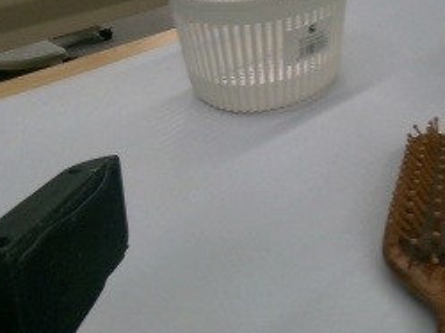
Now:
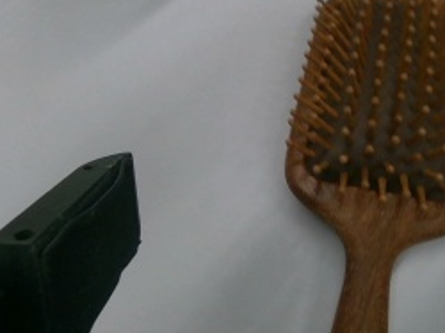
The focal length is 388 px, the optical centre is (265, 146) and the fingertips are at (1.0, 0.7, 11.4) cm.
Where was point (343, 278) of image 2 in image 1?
out of view
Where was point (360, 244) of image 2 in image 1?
out of view
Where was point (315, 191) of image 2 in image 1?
[408, 267]
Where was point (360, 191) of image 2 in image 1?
out of view
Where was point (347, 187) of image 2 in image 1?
[436, 267]
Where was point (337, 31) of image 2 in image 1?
[424, 158]
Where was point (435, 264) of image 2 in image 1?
out of view
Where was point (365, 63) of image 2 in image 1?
out of view
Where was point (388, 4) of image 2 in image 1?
out of view
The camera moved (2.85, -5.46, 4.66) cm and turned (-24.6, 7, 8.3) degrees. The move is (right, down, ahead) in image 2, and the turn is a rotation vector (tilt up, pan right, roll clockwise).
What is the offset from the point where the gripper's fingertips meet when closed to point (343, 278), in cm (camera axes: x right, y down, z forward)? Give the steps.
Same point in image 1: out of view, so can't triangulate
Depth by eye ≈ 14.7 cm
Right of the camera = (x − centre x) × depth / focal length = (343 − 265) × 14.7 / 388 = 3.0 cm
Down from the camera = (y − centre y) × depth / focal length = (278 − 146) × 14.7 / 388 = 5.0 cm
From the fingertips = (right, down, depth) − fingertips = (3.0, 5.0, 14.7) − (1.0, 0.7, 11.4) = (2.0, 4.3, 3.3) cm
If I closed now, would that point be between the fingertips? no
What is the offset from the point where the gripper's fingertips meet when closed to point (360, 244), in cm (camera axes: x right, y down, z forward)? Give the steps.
Same point in image 1: out of view, so can't triangulate
Depth by eye ≈ 14.9 cm
Right of the camera = (x − centre x) × depth / focal length = (360 − 265) × 14.9 / 388 = 3.6 cm
Down from the camera = (y − centre y) × depth / focal length = (244 − 146) × 14.9 / 388 = 3.8 cm
From the fingertips = (right, down, depth) − fingertips = (3.6, 3.8, 14.9) − (1.0, 0.7, 11.4) = (2.6, 3.1, 3.5) cm
If I closed now, would that point be between the fingertips? no
